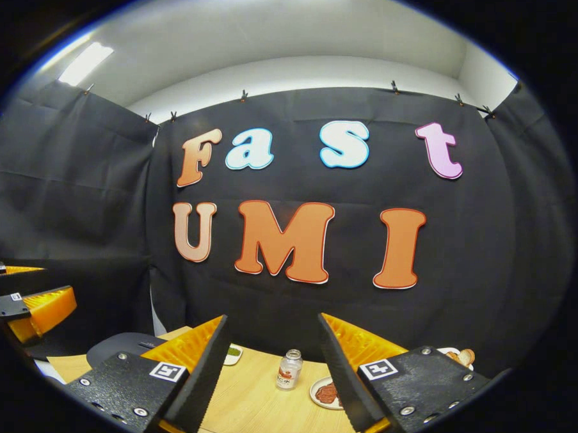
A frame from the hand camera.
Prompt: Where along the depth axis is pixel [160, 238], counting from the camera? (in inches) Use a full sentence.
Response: The camera is separated from pixel [160, 238] by 40.0in.

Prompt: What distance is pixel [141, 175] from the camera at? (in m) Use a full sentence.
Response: In this image, the depth of pixel [141, 175] is roughly 1.076m.

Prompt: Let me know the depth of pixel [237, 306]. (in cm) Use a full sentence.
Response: In camera coordinates, pixel [237, 306] has a depth of 77.6cm.

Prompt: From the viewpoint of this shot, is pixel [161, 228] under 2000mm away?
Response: Yep.

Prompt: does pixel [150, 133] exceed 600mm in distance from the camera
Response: Yep.

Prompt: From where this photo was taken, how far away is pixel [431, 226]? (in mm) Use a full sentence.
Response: Measured from the camera, pixel [431, 226] is 592mm away.

